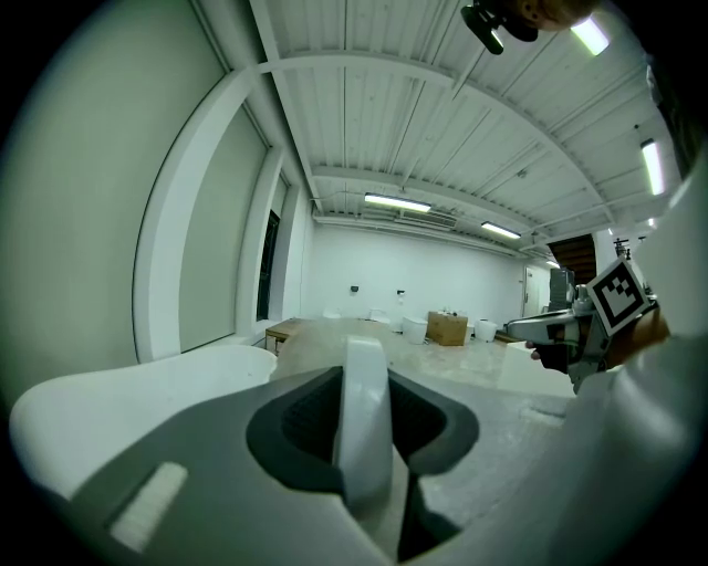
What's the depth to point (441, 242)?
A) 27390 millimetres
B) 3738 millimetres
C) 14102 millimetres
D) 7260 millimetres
B
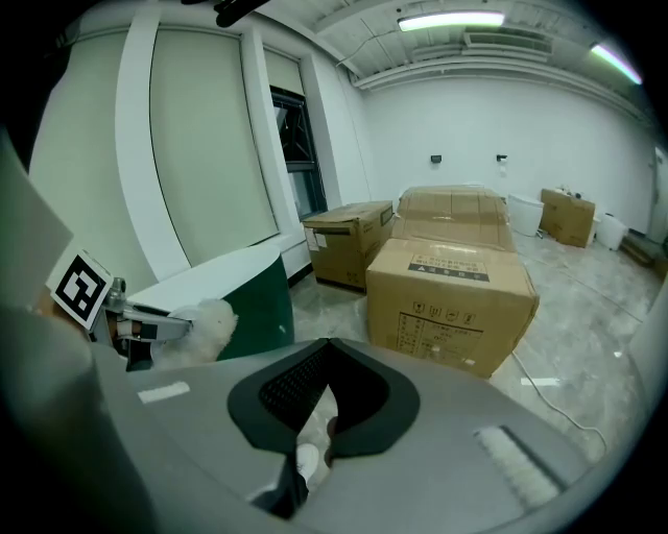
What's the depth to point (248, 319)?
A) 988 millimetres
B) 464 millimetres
B
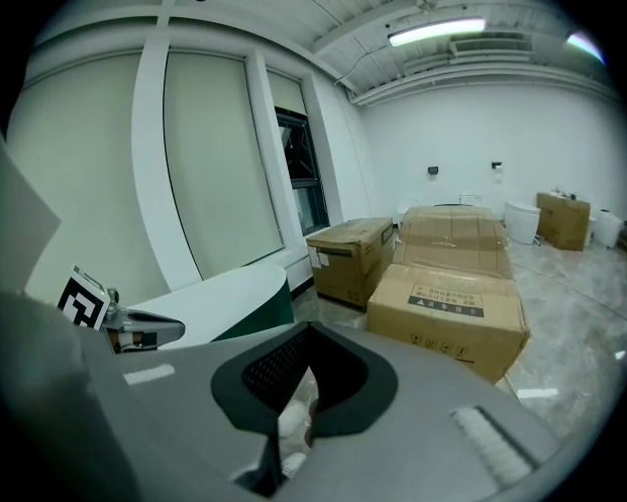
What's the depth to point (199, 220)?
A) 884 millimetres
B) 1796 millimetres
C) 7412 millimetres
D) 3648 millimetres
A
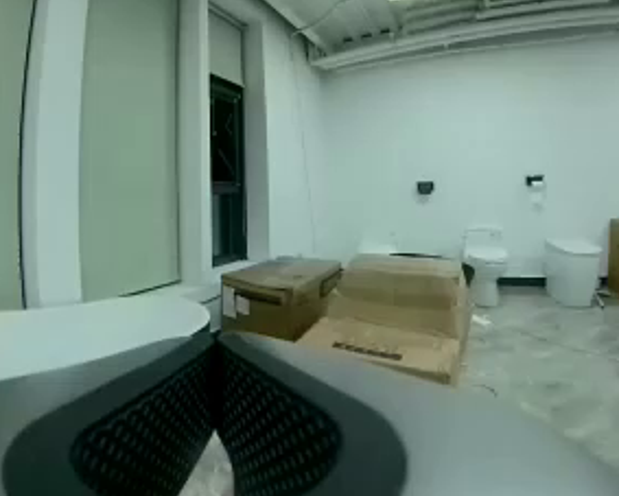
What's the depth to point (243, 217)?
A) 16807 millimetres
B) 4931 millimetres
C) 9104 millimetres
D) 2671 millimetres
D
